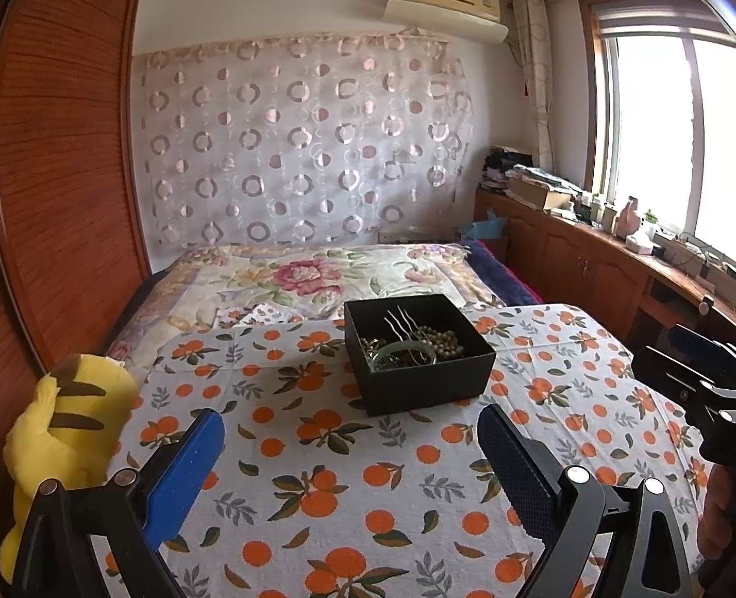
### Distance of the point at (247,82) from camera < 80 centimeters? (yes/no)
No

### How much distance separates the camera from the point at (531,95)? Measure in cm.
169.3 centimeters

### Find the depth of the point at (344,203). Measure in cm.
211.6 centimeters

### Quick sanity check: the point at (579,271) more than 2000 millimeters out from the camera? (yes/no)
No

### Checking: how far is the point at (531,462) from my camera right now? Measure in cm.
7.1 centimeters

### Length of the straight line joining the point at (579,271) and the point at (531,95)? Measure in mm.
1346 millimeters

